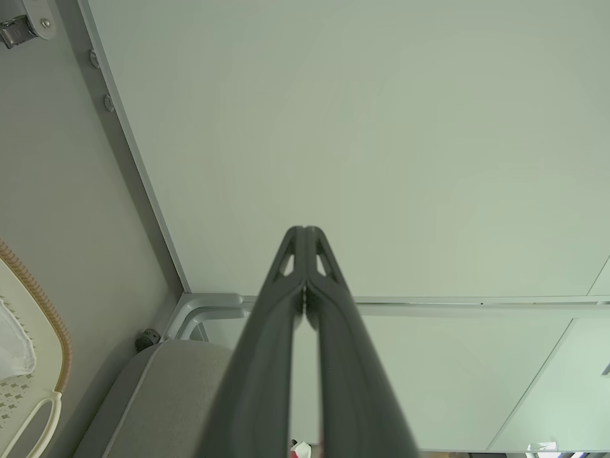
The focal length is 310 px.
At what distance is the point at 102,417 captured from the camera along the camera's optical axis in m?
0.596

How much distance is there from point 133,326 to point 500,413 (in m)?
1.361

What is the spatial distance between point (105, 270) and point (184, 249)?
205 millimetres

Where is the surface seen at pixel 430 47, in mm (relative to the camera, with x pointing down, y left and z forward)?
(-317, -220, 528)

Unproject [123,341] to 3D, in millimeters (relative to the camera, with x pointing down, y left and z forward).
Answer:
(279, 448, 753)

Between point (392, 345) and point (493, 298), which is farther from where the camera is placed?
point (392, 345)

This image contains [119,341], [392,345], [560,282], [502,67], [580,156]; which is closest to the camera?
[502,67]

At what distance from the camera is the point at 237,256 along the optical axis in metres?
0.853

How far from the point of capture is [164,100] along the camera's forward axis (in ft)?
2.004

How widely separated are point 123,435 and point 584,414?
158.6 centimetres

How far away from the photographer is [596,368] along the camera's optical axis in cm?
99.7

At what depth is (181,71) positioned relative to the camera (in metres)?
0.577

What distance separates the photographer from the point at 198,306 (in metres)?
0.957

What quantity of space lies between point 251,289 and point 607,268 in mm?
939

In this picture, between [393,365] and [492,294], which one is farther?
[393,365]

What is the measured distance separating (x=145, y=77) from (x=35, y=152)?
242 mm

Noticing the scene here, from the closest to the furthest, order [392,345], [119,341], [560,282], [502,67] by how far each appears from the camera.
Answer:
[502,67], [119,341], [560,282], [392,345]

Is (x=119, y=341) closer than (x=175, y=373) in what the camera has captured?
No

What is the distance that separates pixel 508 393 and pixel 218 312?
42.14 inches

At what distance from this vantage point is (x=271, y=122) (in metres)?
0.630

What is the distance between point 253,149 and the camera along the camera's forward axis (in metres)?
0.666

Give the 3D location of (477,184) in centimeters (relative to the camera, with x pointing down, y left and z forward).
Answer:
(-9.7, -37.3, 67.0)

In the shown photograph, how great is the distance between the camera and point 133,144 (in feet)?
2.198
